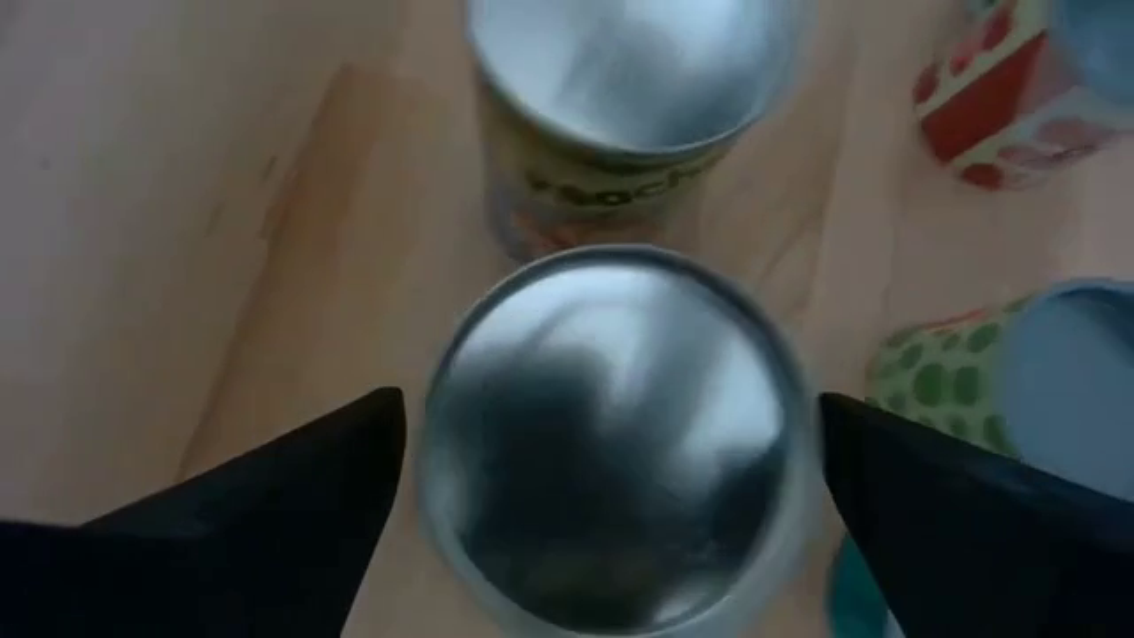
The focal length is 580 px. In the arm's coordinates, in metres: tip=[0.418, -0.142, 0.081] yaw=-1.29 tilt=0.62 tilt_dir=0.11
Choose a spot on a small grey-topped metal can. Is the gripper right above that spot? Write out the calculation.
Small grey-topped metal can: at (621, 445)
Spot straight below the gripper: (623, 423)
Gap right in the image ~ -0.003 m
Gap up in the image ~ -0.004 m
Image right, in the arm's axes = (cos(yaw), sin(yaw)) = (cos(-1.29), sin(-1.29)) = (0.277, -0.961)
Image up, in the arm's axes = (-sin(yaw), cos(yaw)) = (0.961, 0.277)
Move = gap right * image right + gap up * image up = -0.003 * (0.277, -0.961) + (-0.004) * (0.961, 0.277) = (-0.005, 0.002) m
New position = tip + move = (0.418, -0.142) + (-0.005, 0.002) = (0.413, -0.140) m
Distance to move = sqrt((-0.005)**2 + 0.002**2) = 0.005 m
Lined up (within 0.02 m)? 0.005 < 0.02, so yes
